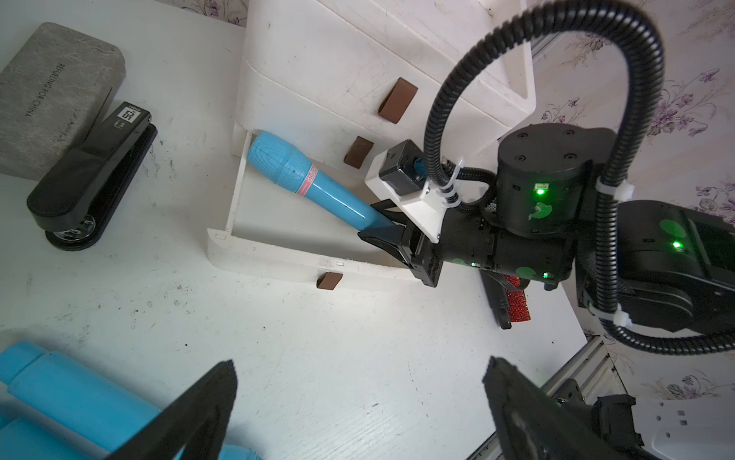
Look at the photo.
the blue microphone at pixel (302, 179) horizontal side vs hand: left
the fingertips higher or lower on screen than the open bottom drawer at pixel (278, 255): lower
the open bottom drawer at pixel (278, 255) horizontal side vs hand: left
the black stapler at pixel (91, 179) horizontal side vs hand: left
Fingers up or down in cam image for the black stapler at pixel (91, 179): up
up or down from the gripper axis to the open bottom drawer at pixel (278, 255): down
